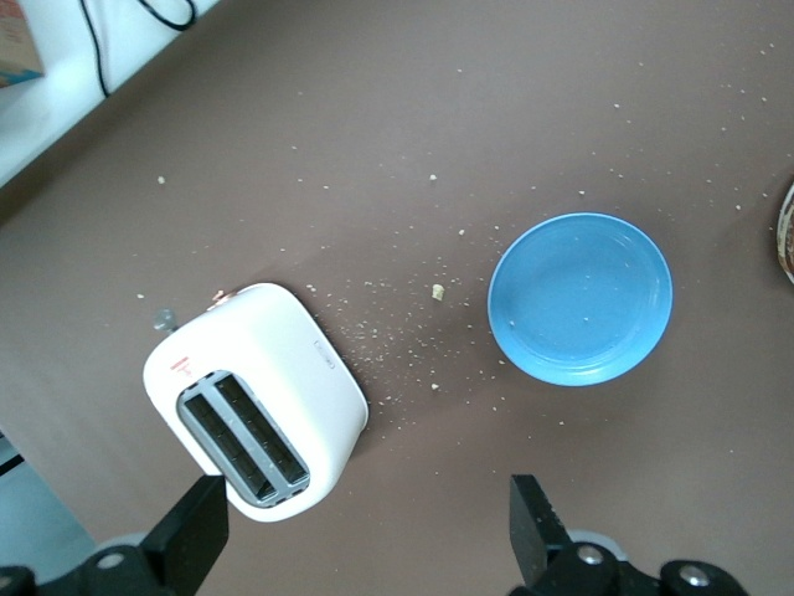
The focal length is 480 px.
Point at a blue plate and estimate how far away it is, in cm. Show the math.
Location: (579, 294)
Endpoints: (496, 341), (663, 257)
Span in the image = sqrt((663 - 496)^2 + (341 - 257)^2) = 187 px
Physical span ≈ 19.8 cm
Distance from the camera = focal length * physical span / span in the image = 480 * 19.8 / 187 = 50.8 cm
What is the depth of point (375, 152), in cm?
54.0
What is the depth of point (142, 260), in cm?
61.2
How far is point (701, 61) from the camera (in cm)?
47.6
